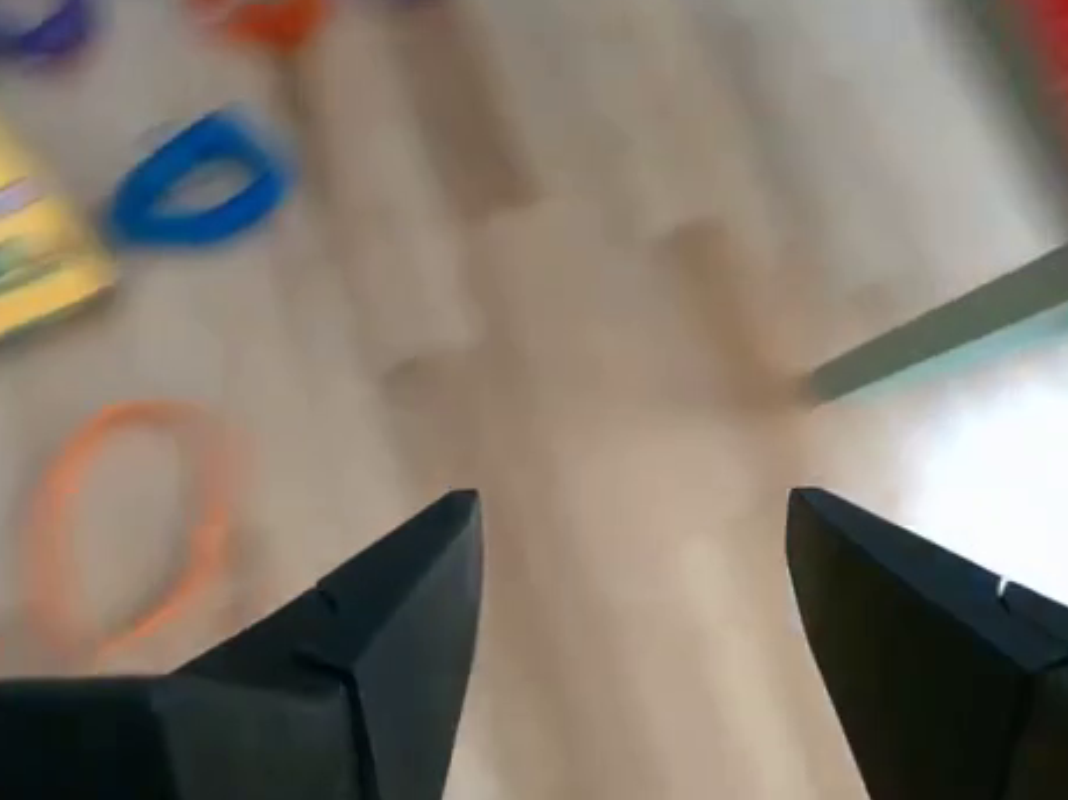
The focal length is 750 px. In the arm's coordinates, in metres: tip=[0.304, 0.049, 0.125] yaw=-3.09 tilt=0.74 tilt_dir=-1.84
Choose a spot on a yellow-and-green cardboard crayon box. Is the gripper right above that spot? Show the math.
Yellow-and-green cardboard crayon box: pixel (8, 261)
Going straight down, the gripper lands at: (486, 583)
Error right in the image ≈ -0.141 m
Error up in the image ≈ 0.080 m
Image right, in the arm's axes = (cos(yaw), sin(yaw)) = (cos(-3.09), sin(-3.09)) = (-0.999, -0.052)
Image up, in the arm's axes = (-sin(yaw), cos(yaw)) = (0.052, -0.999)
Move = error right × image right + error up × image up = -0.141 × (-0.999, -0.052) + 0.080 × (0.052, -0.999) = (0.145, -0.073) m
New position = tip + move = (0.304, 0.049) + (0.145, -0.073) = (0.449, -0.024) m
Distance to move = √(0.145² + (-0.073)²) = 0.162 m
Lined up (within 0.02 m)? 0.162 ≥ 0.02, so no
